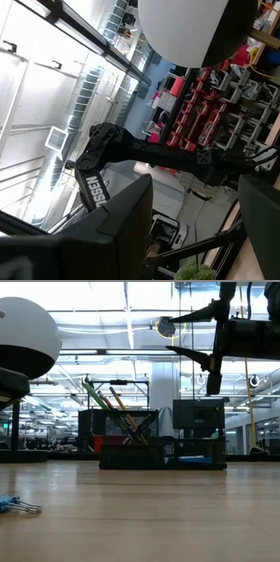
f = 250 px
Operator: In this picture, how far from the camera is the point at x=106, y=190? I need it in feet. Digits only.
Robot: 1.6
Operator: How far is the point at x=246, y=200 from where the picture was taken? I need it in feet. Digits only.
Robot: 0.3
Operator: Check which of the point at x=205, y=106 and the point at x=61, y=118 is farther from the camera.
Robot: point at x=61, y=118
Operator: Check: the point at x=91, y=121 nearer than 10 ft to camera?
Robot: no
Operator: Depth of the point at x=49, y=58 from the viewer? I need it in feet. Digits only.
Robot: 11.5
